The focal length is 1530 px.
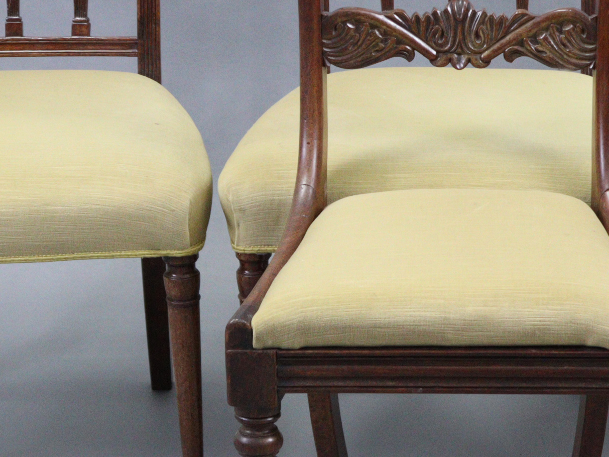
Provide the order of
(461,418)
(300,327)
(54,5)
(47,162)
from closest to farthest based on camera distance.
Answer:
(300,327)
(47,162)
(461,418)
(54,5)

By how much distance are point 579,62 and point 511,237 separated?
0.29m

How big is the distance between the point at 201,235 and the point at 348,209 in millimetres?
277

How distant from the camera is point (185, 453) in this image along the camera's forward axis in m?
2.15

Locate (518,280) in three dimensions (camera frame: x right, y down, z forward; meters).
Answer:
(0.23, 0.06, 1.64)

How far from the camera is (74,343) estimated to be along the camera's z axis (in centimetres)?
289

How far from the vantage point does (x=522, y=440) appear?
2.40 m

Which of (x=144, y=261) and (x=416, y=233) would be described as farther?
(x=144, y=261)

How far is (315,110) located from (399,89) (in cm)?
38

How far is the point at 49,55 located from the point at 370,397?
2.57 feet

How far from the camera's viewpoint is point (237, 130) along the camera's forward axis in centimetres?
340

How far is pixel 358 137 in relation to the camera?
6.97 ft

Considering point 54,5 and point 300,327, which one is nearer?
point 300,327

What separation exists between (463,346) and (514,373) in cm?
6

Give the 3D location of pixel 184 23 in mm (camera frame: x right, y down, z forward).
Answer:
(-257, -439, 3321)

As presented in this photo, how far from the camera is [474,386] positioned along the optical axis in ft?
5.41

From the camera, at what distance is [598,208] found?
1933 millimetres

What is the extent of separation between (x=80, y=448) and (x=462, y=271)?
986mm

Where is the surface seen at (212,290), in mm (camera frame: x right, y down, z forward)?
(-181, 122, 3080)

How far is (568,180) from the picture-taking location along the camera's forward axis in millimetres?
2023

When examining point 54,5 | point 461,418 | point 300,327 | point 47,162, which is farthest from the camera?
point 54,5

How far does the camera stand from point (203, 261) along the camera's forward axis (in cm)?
326

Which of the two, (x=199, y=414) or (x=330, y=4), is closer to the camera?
(x=199, y=414)
